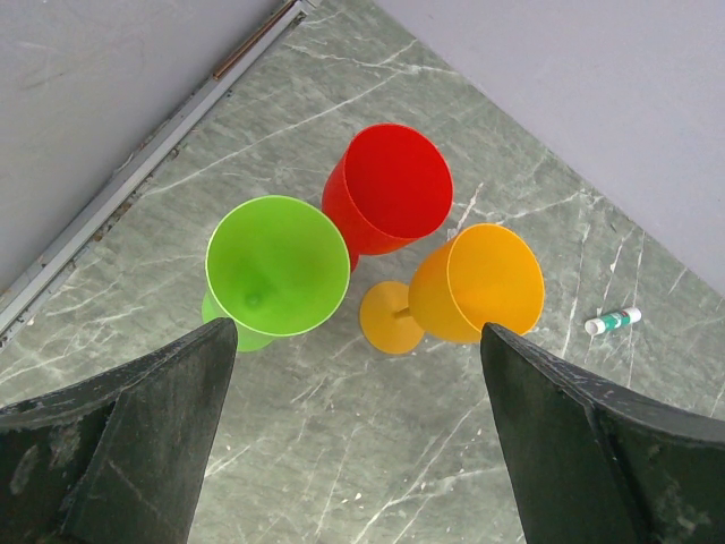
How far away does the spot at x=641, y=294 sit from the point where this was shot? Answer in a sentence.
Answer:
Looking through the camera, the spot at x=641, y=294 is about 23.6 in away.
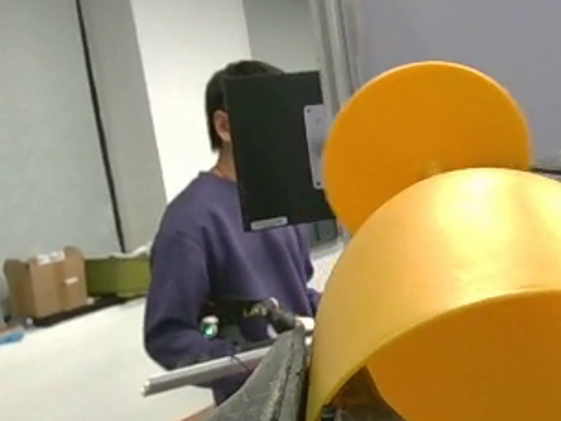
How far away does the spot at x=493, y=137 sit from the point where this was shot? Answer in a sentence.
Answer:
Looking through the camera, the spot at x=493, y=137 is about 9.8 in away.
